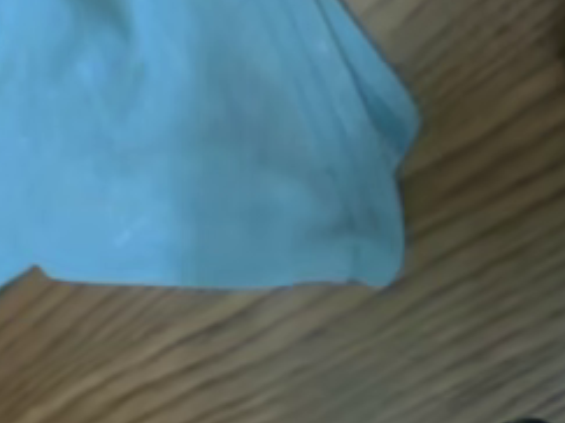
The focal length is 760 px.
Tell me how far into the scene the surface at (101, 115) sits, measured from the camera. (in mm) approximately 252 mm
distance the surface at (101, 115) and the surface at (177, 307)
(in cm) approximately 7.3 cm
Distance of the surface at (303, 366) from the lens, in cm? approximately 26.4 cm
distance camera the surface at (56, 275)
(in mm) approximately 266 mm
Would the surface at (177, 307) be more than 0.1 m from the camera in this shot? yes
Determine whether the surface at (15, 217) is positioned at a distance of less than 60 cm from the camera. yes
